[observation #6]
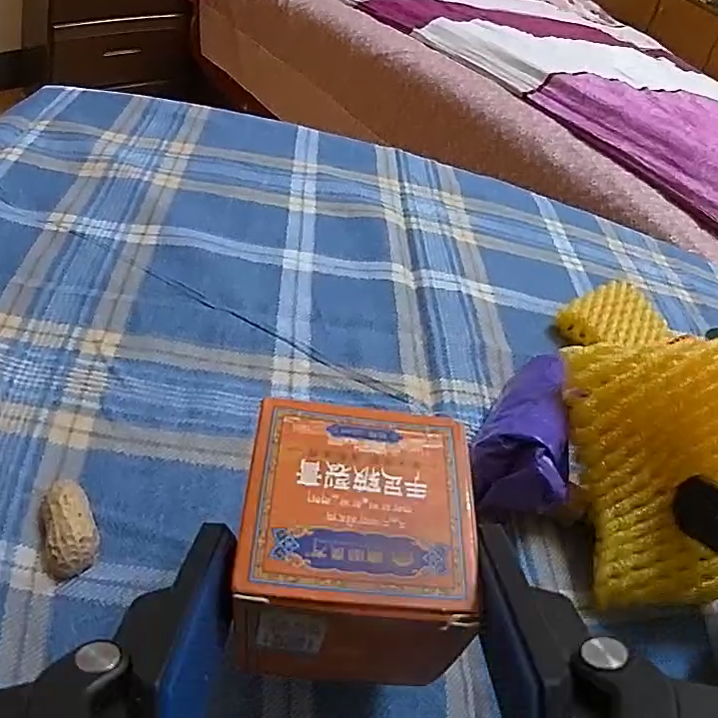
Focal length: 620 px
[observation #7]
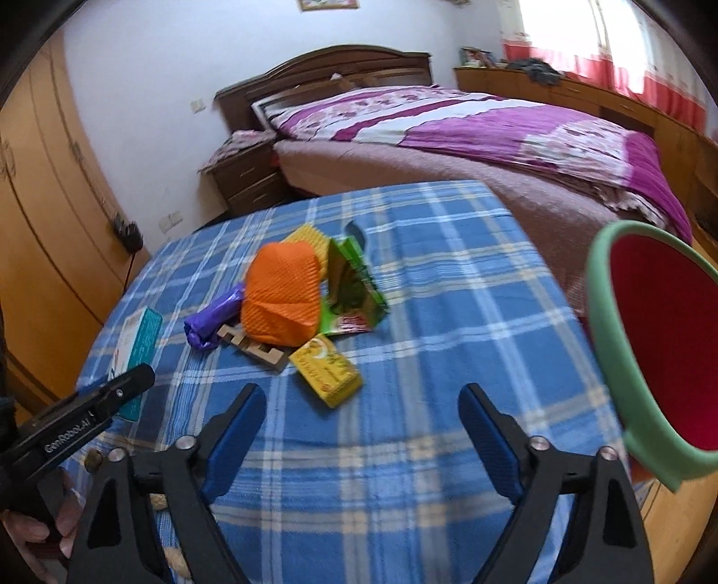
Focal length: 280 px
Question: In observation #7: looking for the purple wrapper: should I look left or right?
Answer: left

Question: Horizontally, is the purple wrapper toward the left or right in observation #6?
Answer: right

